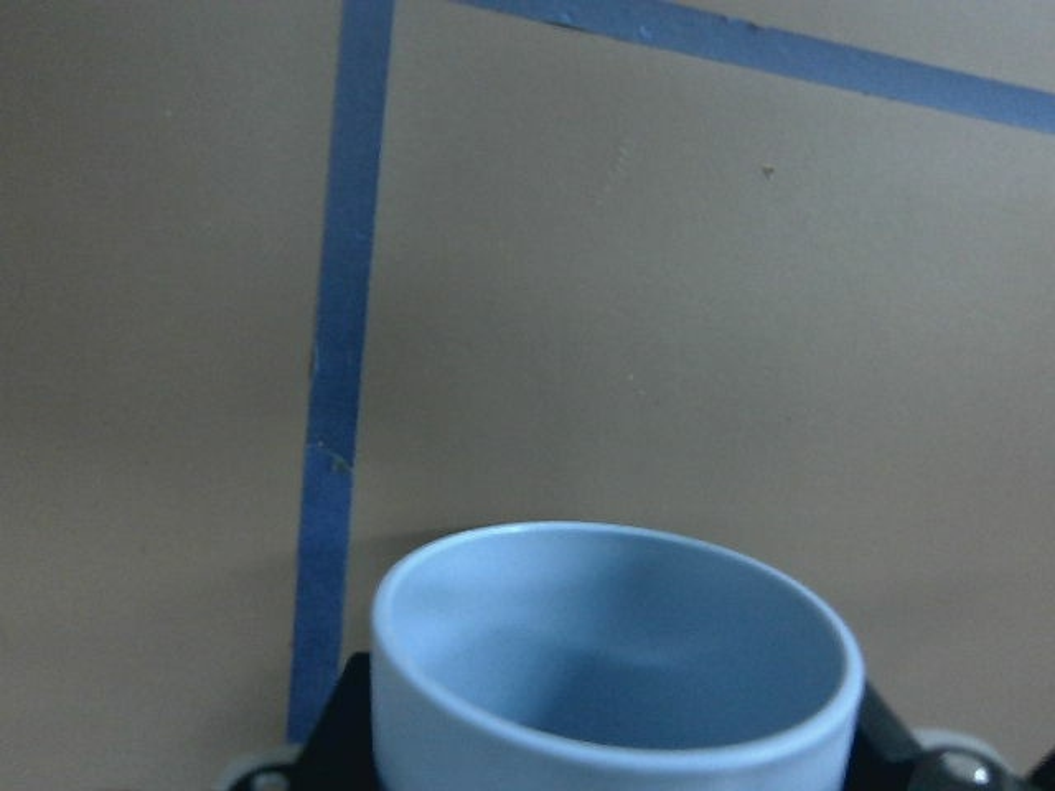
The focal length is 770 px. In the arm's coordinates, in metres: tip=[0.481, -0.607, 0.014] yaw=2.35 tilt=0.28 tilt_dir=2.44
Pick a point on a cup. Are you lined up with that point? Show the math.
Cup: at (554, 655)
Going straight down, the gripper lands at: (587, 673)
Offset right in the picture ≈ -0.009 m
Offset up in the picture ≈ 0.008 m
Picture right, in the arm's axes = (cos(yaw), sin(yaw)) = (cos(2.35), sin(2.35)) = (-0.703, 0.711)
Picture up, in the arm's axes = (-sin(yaw), cos(yaw)) = (-0.711, -0.703)
Move = offset right × picture right + offset up × picture up = -0.009 × (-0.703, 0.711) + 0.008 × (-0.711, -0.703) = (0.001, -0.012) m
Goal = tip + move = (0.481, -0.607) + (0.001, -0.012) = (0.482, -0.619) m
Length of the move = √(0.001² + (-0.012)²) = 0.012 m
Lined up (within 0.02 m)? 0.012 < 0.02, so yes
